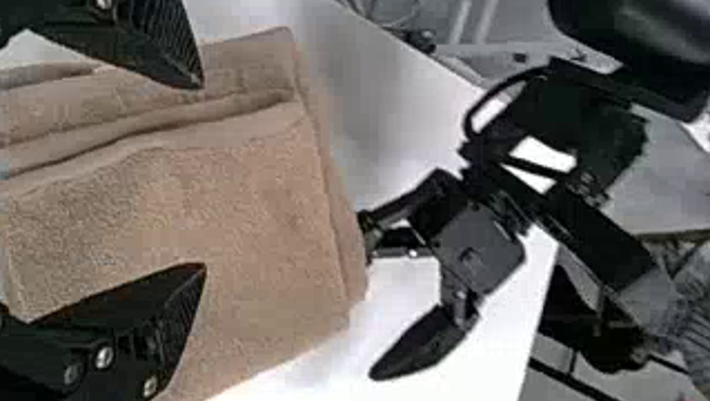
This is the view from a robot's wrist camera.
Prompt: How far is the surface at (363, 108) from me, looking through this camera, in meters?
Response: roughly 0.390 meters

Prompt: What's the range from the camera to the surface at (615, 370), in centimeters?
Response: roughly 182.8 centimeters

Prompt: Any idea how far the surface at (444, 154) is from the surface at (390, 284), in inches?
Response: roughly 5.2 inches

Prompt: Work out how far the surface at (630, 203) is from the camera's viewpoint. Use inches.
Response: roughly 116.6 inches

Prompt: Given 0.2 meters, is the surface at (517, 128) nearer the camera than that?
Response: no

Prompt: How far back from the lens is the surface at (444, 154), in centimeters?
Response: roughly 46.3 centimeters

